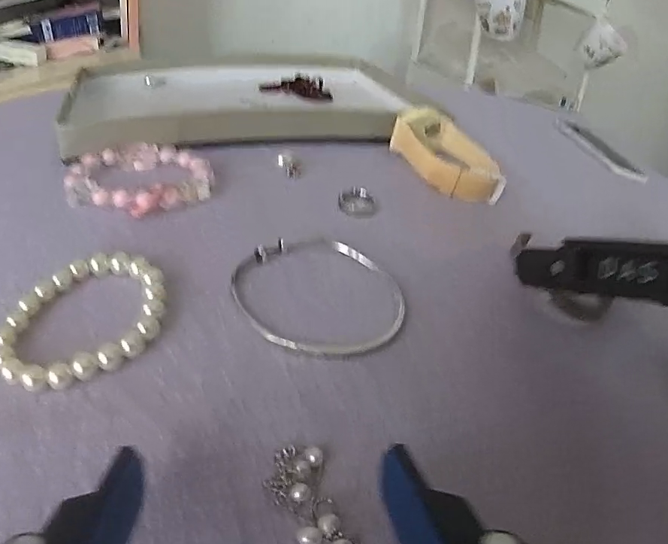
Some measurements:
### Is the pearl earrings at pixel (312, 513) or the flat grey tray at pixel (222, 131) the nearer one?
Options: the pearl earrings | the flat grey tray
the pearl earrings

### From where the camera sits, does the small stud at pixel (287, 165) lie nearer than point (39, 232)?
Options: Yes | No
No

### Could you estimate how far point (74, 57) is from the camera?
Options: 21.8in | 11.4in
21.8in

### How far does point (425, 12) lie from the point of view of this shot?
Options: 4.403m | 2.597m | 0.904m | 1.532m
0.904m

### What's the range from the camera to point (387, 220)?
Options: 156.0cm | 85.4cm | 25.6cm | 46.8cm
25.6cm

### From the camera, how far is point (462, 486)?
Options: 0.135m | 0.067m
0.135m

